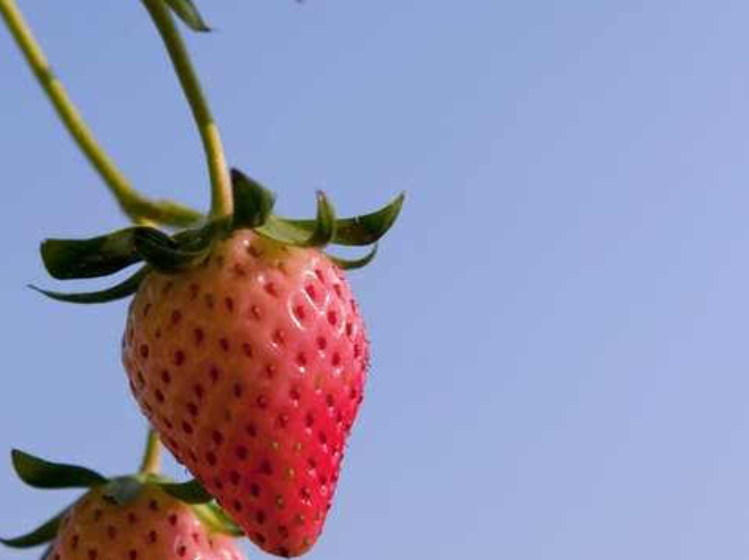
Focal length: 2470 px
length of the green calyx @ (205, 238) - 0.04 meters.
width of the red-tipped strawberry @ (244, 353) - 0.03 meters.
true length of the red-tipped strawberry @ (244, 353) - 0.04 meters.
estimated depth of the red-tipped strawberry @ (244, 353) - 0.30 meters.
